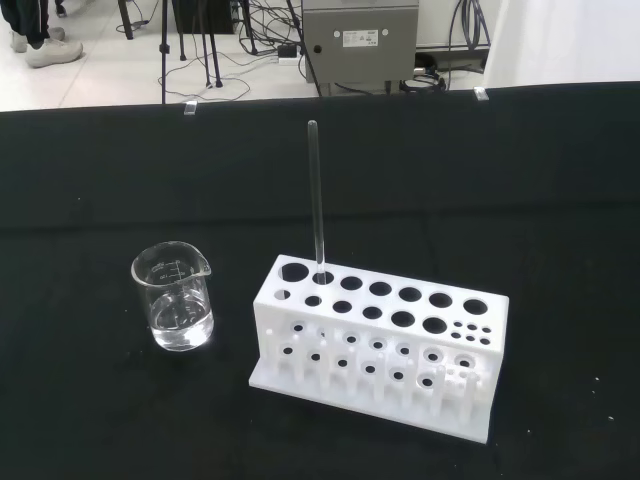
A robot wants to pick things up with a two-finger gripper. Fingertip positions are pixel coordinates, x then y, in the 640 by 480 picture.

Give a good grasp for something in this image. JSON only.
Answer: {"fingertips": [[128, 294], [218, 271]]}

